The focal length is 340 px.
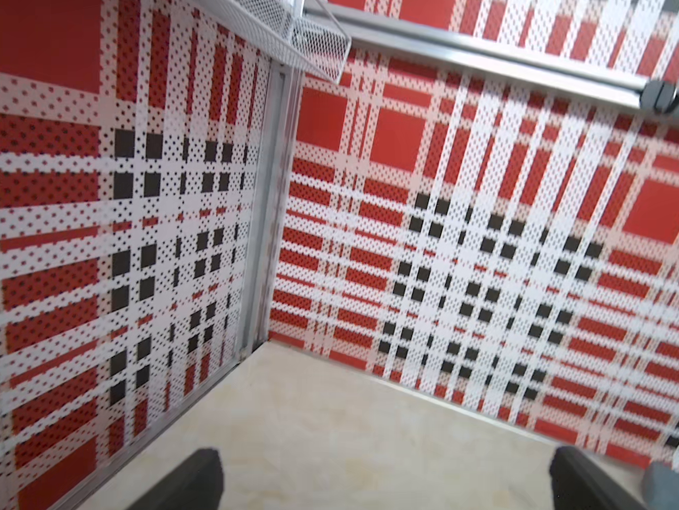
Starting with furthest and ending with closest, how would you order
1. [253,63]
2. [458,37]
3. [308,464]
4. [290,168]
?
[290,168], [253,63], [458,37], [308,464]

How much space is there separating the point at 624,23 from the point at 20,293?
63.8cm

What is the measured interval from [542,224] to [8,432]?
590 mm

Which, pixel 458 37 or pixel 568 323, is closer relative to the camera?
pixel 458 37

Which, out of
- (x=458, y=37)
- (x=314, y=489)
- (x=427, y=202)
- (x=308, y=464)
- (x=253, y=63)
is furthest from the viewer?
(x=427, y=202)

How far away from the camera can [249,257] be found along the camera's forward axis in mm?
567

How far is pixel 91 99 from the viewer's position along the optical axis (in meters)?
0.284

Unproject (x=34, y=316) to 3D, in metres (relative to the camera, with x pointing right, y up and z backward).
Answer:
(-0.225, -0.044, -0.289)

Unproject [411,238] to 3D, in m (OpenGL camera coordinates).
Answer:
(0.114, 0.023, -0.524)

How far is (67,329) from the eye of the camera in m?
0.316

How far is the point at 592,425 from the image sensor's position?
1.645 ft

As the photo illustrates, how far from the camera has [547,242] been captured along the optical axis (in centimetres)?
46.4

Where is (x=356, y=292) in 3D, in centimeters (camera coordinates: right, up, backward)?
(3.1, -5.9, -57.1)

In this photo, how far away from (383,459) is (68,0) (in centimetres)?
46.5

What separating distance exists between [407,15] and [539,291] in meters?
0.402

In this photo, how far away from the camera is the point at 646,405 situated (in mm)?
468

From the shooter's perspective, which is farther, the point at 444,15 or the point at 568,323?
the point at 568,323

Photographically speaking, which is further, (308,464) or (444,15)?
(444,15)

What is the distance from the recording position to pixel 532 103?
1.411 feet

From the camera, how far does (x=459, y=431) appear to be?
46.2cm

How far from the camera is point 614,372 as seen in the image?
47.3 centimetres

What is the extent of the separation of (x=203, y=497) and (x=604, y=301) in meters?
0.559

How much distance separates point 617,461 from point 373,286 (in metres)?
0.455
